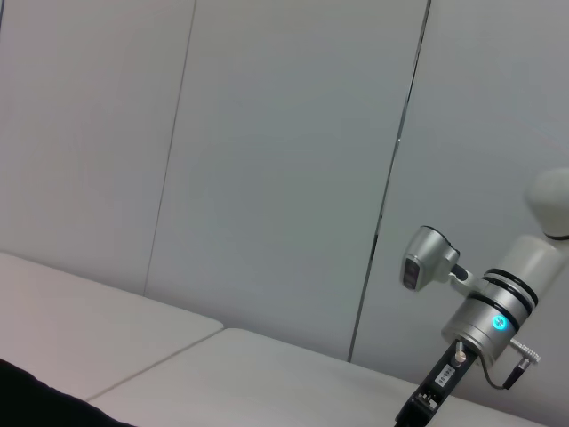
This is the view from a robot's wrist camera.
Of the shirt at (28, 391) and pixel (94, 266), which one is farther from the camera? pixel (94, 266)
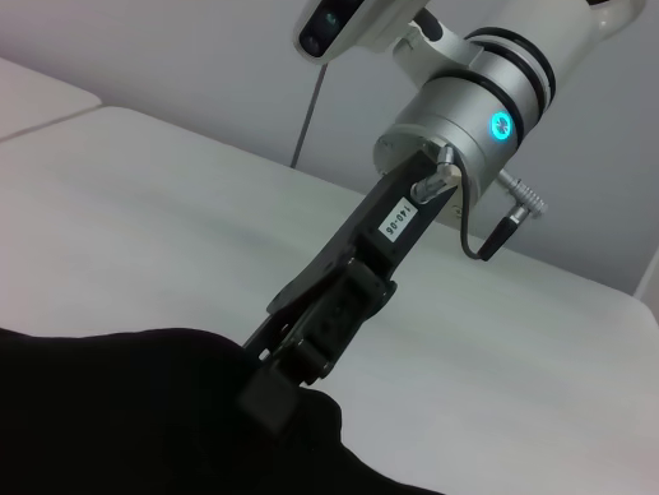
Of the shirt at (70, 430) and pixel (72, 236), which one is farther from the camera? pixel (72, 236)
